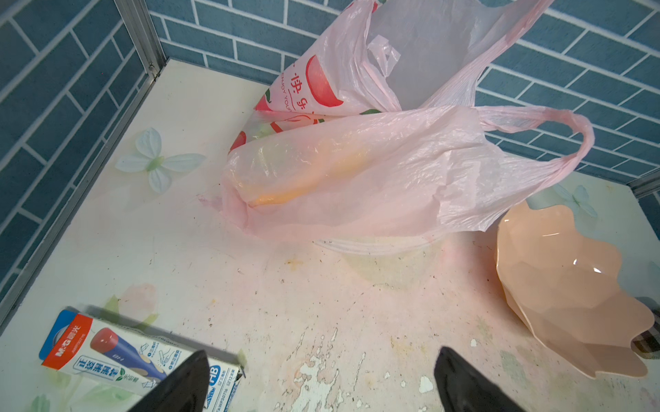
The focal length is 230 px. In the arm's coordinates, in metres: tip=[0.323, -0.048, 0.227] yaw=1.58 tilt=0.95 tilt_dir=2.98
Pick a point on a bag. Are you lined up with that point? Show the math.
Bag: pixel (397, 172)
Going straight down, the gripper lands at: (281, 347)
Offset right in the picture ≈ 0.090 m
Offset up in the picture ≈ 0.145 m
Picture right, in the arm's axes = (cos(yaw), sin(yaw)) = (cos(1.58), sin(1.58)) = (-0.009, 1.000)
Picture up, in the arm's axes = (-sin(yaw), cos(yaw)) = (-1.000, -0.009)
Move = offset right · picture right + offset up · picture up = 0.090 · (-0.009, 1.000) + 0.145 · (-1.000, -0.009) = (-0.146, 0.089) m
Target = tip + move = (0.323, -0.048) + (-0.146, 0.089) = (0.177, 0.041) m
Distance to move = √((-0.146)² + 0.089²) = 0.171 m
Lined up (within 0.02 m)? 0.171 ≥ 0.02, so no
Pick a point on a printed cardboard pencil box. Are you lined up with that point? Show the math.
Printed cardboard pencil box: pixel (129, 359)
Going straight down, the gripper lands at: (281, 347)
Offset right in the picture ≈ -0.157 m
Offset up in the picture ≈ -0.011 m
Picture right, in the arm's axes = (cos(yaw), sin(yaw)) = (cos(1.58), sin(1.58)) = (-0.009, 1.000)
Picture up, in the arm's axes = (-sin(yaw), cos(yaw)) = (-1.000, -0.009)
Move = offset right · picture right + offset up · picture up = -0.157 · (-0.009, 1.000) + (-0.011) · (-1.000, -0.009) = (0.012, -0.157) m
Target = tip + move = (0.323, -0.048) + (0.012, -0.157) = (0.335, -0.205) m
Distance to move = √(0.012² + (-0.157)²) = 0.157 m
Lined up (within 0.02 m)? 0.157 ≥ 0.02, so no
